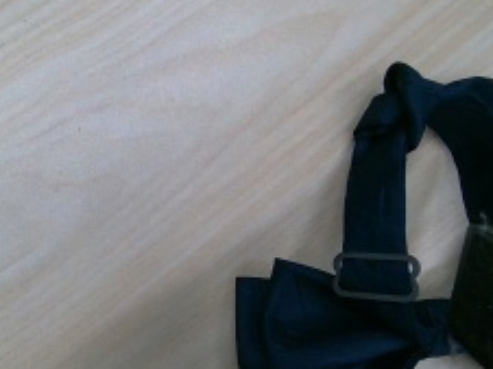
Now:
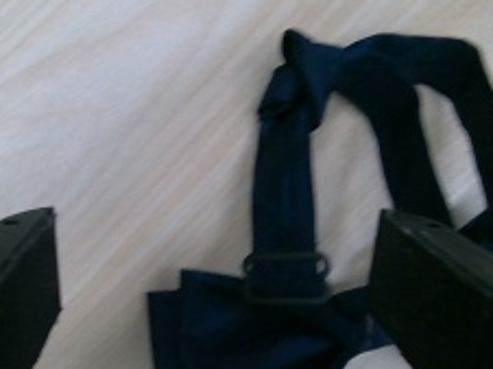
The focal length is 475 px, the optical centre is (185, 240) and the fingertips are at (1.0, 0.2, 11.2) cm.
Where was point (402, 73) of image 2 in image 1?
out of view
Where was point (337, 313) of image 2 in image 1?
[416, 316]
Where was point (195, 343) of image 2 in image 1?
[278, 327]
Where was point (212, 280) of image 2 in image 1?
[303, 271]
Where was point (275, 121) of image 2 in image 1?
[371, 141]
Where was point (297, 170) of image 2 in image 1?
[393, 183]
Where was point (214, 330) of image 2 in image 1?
[298, 318]
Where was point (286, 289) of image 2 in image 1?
[375, 285]
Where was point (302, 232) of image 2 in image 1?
[395, 236]
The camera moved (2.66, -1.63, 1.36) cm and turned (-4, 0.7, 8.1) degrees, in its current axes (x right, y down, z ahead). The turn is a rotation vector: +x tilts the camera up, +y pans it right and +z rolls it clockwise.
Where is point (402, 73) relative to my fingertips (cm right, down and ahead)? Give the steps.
Match in image 1: out of view, so can't triangulate
Depth ≈ 13.5 cm
Right of the camera = (x - centre x) · depth / focal length = (402 - 185) · 13.5 / 475 = 6.2 cm
Down from the camera = (y - centre y) · depth / focal length = (73 - 240) · 13.5 / 475 = -4.7 cm
Offset = (right, down, depth) - fingertips = (6.2, -4.7, 13.5) - (1.0, 0.2, 11.2) = (5.2, -4.9, 2.3) cm
If I closed now, would that point be between the fingertips? no
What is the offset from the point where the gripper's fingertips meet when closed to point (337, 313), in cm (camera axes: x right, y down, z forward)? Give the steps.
Match in image 1: (416, 316)
Lens distortion: small
Without the rotation = (416, 316) rotated by (4, -0.7, -8.1) degrees = (413, 250)
Shift in x = 413 - 337 = 76 px
Pixels from centre = 413 - 185 = 228 px
Depth = (focal length · move right - pixels from centre · move ahead) / shift = (475 · 2.66 - 228 · 1.36) / 76 = (1263.5 - 310.08) / 76 = 953.42 / 76 = 12.5 cm
Right of the camera = (x - centre x) · depth / focal length = (337 - 185) · 12.5 / 475 = 4.0 cm
Down from the camera = (y - centre y) · depth / focal length = (313 - 240) · 12.5 / 475 = 1.9 cm
Offset = (right, down, depth) - fingertips = (4.0, 1.9, 12.5) - (1.0, 0.2, 11.2) = (3.0, 1.7, 1.3) cm
If I closed now, would that point be between the fingertips? no
